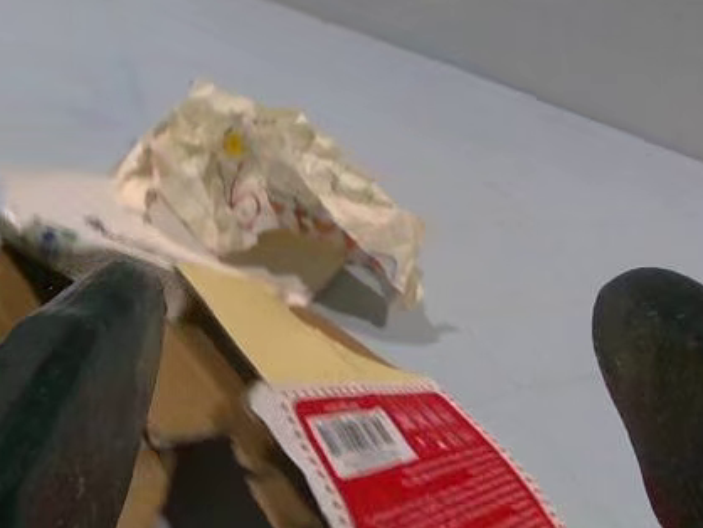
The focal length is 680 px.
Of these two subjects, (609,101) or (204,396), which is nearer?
(204,396)

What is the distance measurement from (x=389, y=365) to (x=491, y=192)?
0.749ft

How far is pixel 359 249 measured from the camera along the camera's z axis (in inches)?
10.57

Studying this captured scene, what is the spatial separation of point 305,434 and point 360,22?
72.2 centimetres

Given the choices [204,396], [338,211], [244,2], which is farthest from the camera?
[244,2]

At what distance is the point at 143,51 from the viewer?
1.589 ft

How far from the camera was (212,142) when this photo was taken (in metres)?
0.301

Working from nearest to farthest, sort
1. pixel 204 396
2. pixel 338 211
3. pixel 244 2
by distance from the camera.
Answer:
1. pixel 204 396
2. pixel 338 211
3. pixel 244 2

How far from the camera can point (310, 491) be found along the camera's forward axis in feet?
0.542

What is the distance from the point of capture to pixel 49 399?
0.205 feet

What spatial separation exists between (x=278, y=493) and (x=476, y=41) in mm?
727

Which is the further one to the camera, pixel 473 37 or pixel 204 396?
pixel 473 37

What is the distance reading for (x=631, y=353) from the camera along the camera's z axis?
0.095 m

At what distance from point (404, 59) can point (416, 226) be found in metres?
0.543

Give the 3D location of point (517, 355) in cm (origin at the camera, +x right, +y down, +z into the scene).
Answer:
(7.3, 4.0, 30.6)

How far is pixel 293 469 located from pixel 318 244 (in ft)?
0.395

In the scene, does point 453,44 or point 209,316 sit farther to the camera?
point 453,44

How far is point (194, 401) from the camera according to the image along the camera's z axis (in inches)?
7.01

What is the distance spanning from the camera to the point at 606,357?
104 mm

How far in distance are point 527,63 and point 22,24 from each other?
553 millimetres

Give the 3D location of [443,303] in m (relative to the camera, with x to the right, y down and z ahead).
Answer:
(0.042, 0.018, 0.322)

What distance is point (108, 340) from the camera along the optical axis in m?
0.075

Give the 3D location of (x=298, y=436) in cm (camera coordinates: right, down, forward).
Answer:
(-1.4, 4.3, 17.2)
